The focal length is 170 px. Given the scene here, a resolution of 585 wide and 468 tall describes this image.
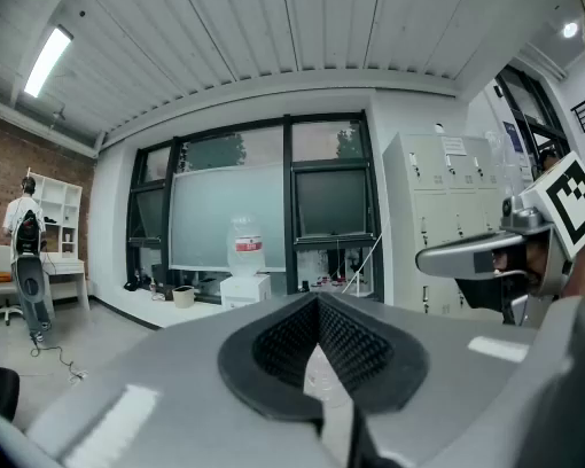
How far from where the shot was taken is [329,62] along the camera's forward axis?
1273 millimetres

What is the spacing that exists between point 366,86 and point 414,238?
5.523ft

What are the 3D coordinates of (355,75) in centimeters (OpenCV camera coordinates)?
(63.0, -172.8, 132.2)

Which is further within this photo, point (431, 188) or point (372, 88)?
point (372, 88)

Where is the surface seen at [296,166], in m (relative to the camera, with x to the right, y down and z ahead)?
(0.032, -0.725, 1.776)

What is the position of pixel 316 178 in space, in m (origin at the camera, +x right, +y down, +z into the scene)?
(0.252, -0.615, 1.821)

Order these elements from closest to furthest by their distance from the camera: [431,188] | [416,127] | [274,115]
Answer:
[431,188] < [416,127] < [274,115]

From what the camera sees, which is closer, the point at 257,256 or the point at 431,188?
the point at 431,188

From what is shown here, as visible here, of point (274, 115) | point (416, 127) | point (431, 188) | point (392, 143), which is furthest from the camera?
point (274, 115)

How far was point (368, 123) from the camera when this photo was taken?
1.570 m

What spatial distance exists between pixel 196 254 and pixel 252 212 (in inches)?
36.34

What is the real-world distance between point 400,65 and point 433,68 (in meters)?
0.426

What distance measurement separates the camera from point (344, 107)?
5.323ft

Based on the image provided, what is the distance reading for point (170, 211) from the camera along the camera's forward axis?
2.167 m

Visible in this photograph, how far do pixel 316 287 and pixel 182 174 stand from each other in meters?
2.265

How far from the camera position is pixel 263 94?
1546 millimetres

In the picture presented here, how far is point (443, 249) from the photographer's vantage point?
4.61 inches

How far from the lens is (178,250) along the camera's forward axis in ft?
7.112

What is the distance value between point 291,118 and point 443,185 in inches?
70.98

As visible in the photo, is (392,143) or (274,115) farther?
(274,115)

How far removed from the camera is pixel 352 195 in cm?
176.1

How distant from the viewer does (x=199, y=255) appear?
210.4 cm

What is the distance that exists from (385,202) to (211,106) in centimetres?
223.5
